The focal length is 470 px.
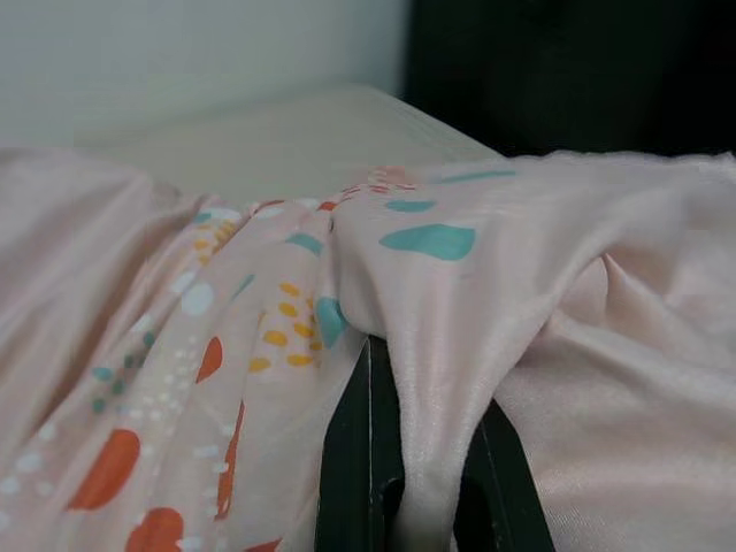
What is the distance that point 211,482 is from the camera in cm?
12.3

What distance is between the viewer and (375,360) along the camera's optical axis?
0.083 meters

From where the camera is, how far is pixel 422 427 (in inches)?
2.91

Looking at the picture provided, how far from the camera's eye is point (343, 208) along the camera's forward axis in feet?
0.465

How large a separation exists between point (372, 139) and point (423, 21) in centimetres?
27.1

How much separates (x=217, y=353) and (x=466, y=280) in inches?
3.62

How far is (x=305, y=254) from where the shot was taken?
6.50 inches

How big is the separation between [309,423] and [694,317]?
0.100 m

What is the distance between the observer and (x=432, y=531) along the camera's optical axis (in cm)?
6.8

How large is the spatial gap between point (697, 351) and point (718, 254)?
0.094 ft

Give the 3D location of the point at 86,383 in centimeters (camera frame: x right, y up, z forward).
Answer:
(-10.3, -4.1, 17.1)

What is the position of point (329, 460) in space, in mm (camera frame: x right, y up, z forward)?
(-6, -28, 70)

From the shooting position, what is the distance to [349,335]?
114 mm

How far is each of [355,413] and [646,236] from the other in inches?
3.63

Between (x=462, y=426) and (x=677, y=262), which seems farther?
(x=677, y=262)

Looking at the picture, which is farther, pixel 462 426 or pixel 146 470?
pixel 146 470

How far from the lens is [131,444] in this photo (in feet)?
0.487

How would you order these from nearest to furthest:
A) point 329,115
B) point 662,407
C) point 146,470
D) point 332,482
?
point 332,482
point 662,407
point 146,470
point 329,115

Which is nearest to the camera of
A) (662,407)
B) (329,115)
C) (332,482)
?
(332,482)

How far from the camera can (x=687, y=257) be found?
123 millimetres

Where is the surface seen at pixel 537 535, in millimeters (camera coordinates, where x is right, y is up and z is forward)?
(23, -36, 63)

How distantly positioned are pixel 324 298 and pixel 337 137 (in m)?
0.759

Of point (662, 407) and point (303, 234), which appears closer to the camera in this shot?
point (662, 407)
